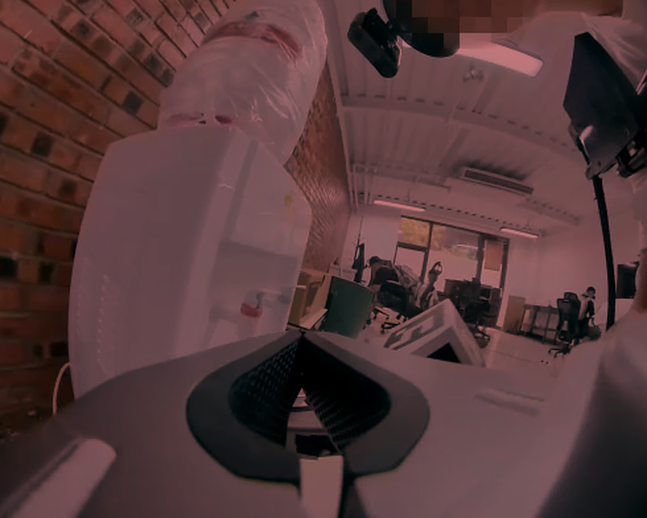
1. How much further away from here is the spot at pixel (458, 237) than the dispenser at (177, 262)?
4.3 m.
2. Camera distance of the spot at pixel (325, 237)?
2.6 m.
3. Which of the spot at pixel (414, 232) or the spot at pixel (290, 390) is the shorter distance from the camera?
The spot at pixel (290, 390).
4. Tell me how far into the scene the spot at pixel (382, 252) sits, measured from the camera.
4.5 m.
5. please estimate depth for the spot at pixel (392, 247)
4.5 m.
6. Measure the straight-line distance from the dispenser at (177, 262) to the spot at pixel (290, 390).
0.1 m.
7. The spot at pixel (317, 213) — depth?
2.0 m.
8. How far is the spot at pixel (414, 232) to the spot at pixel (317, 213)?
3.3 m.
